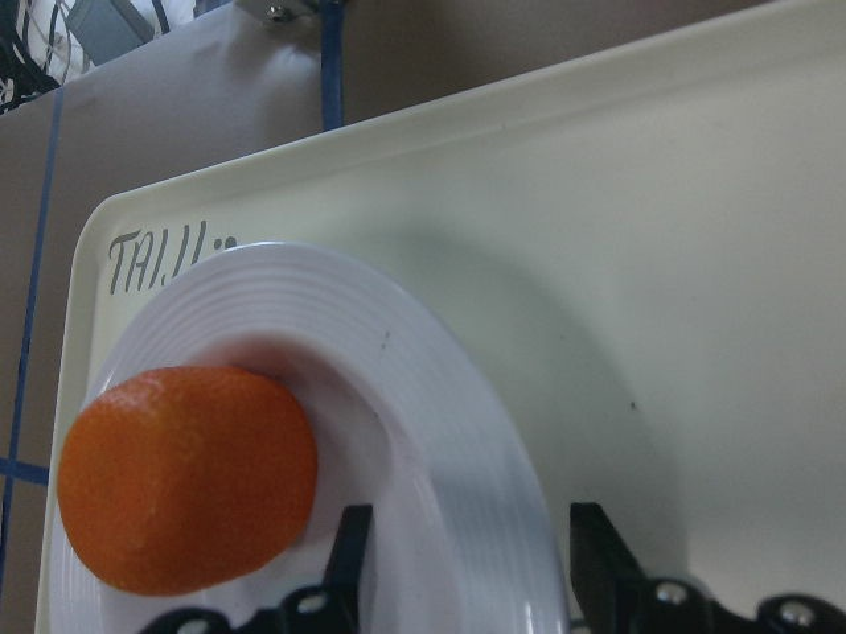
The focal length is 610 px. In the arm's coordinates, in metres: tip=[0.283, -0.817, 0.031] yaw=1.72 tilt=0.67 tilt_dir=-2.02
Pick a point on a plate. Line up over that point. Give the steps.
Plate: at (418, 441)
Going straight down, the gripper lands at: (470, 538)
Error right in the image: about -0.008 m
Error up in the image: about 0.025 m
Image right, in the arm's axes = (cos(yaw), sin(yaw)) = (cos(1.72), sin(1.72)) = (-0.149, 0.989)
Image up, in the arm's axes = (-sin(yaw), cos(yaw)) = (-0.989, -0.149)
Move = error right * image right + error up * image up = -0.008 * (-0.149, 0.989) + 0.025 * (-0.989, -0.149) = (-0.024, -0.012) m
New position = tip + move = (0.283, -0.817) + (-0.024, -0.012) = (0.259, -0.829) m
Distance to move = sqrt((-0.024)^2 + (-0.012)^2) = 0.027 m
Lined up before the move (within 0.02 m)? 0.027 >= 0.02, so no
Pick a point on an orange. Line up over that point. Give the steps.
Orange: at (189, 462)
Going straight down, the gripper lands at: (470, 538)
Error right in the image: about -0.074 m
Error up in the image: about 0.020 m
Image right, in the arm's axes = (cos(yaw), sin(yaw)) = (cos(1.72), sin(1.72)) = (-0.149, 0.989)
Image up, in the arm's axes = (-sin(yaw), cos(yaw)) = (-0.989, -0.149)
Move = error right * image right + error up * image up = -0.074 * (-0.149, 0.989) + 0.020 * (-0.989, -0.149) = (-0.009, -0.076) m
New position = tip + move = (0.283, -0.817) + (-0.009, -0.076) = (0.274, -0.893) m
Distance to move = sqrt((-0.009)^2 + (-0.076)^2) = 0.077 m
Lined up before the move (within 0.02 m)? 0.077 >= 0.02, so no
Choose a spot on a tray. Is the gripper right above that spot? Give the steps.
Tray: at (617, 218)
Going straight down, the gripper lands at: (470, 538)
Error right in the image: about 0.038 m
Error up in the image: about 0.087 m
Image right, in the arm's axes = (cos(yaw), sin(yaw)) = (cos(1.72), sin(1.72)) = (-0.149, 0.989)
Image up, in the arm's axes = (-sin(yaw), cos(yaw)) = (-0.989, -0.149)
Move = error right * image right + error up * image up = 0.038 * (-0.149, 0.989) + 0.087 * (-0.989, -0.149) = (-0.092, 0.025) m
New position = tip + move = (0.283, -0.817) + (-0.092, 0.025) = (0.191, -0.792) m
Distance to move = sqrt((-0.092)^2 + 0.025^2) = 0.095 m
Lined up (within 0.02 m)? 0.095 >= 0.02, so no
